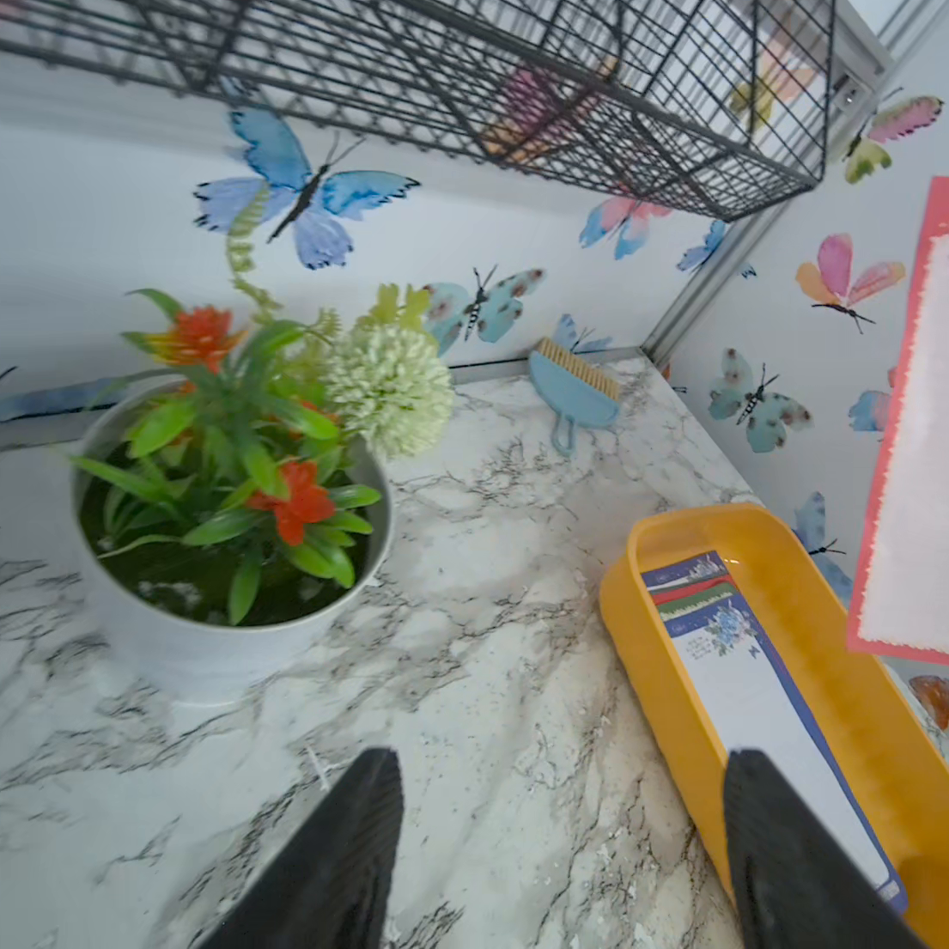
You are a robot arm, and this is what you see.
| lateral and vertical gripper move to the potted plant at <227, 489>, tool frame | left 0.128 metres; down 0.028 metres |
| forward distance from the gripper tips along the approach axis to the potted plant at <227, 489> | 0.130 metres |
